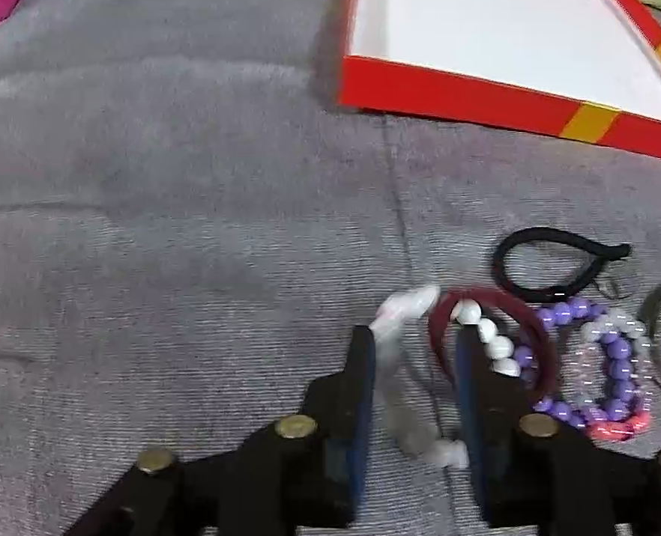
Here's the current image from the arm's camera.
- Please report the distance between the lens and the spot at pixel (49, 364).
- 0.156 meters
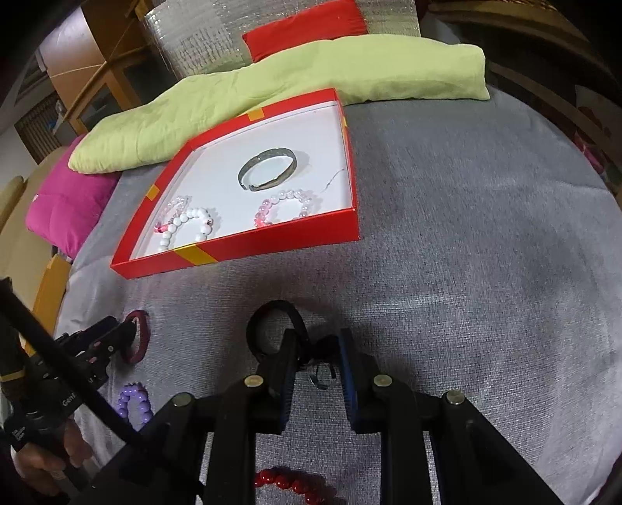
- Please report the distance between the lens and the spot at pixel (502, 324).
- 0.105 meters
